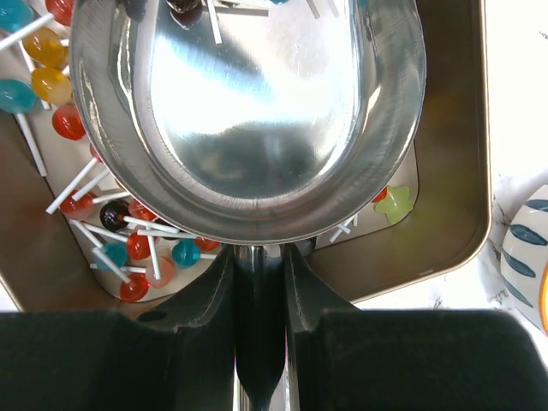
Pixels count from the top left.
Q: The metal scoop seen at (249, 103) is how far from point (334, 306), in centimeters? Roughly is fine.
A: 9 centimeters
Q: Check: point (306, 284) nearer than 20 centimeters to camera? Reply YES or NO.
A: YES
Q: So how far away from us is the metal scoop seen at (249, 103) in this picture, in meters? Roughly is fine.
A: 0.13 meters
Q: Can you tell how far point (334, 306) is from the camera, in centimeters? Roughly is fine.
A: 8 centimeters
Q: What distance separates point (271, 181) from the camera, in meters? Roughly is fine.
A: 0.13 meters
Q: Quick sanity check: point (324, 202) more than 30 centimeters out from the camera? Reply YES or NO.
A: NO
